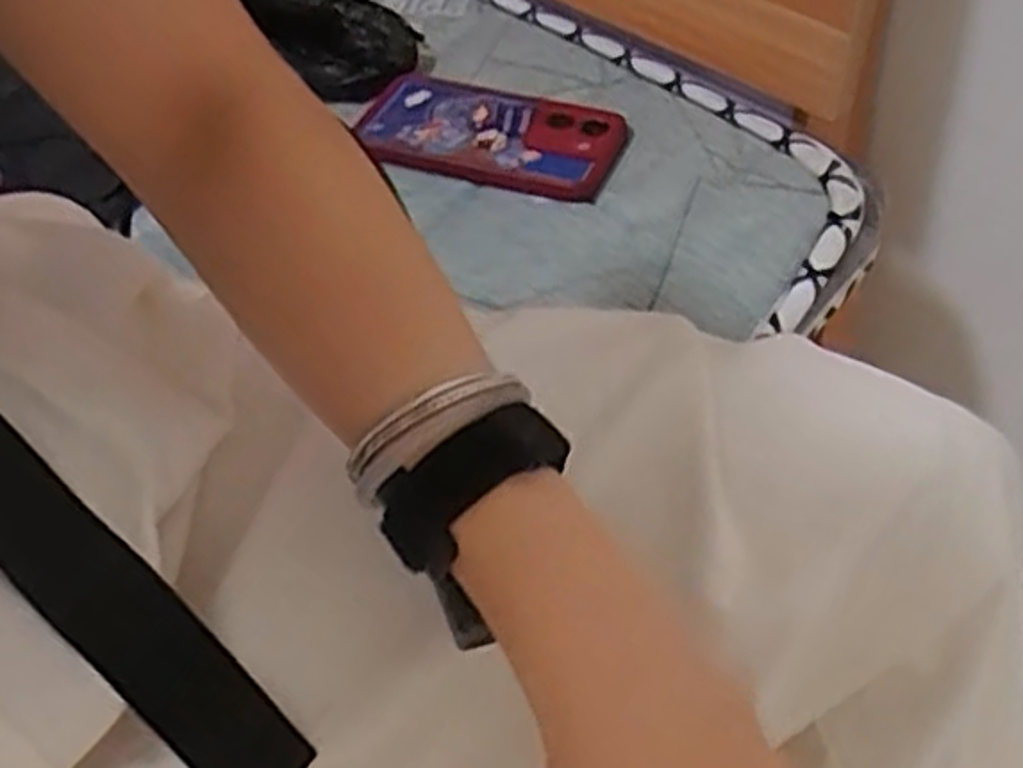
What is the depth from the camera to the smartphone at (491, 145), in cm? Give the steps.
Edge pixels: (364, 112), (618, 161)
True size parallel to the image plane ≈ 16.2 cm
Size in the image = √((618 - 364)² + (161 - 112)²) = 259 px
Focal length ≈ 1060 px
Distance = focal length · true size / size in the image = 1060 · 16.2 / 259 = 66.3 cm
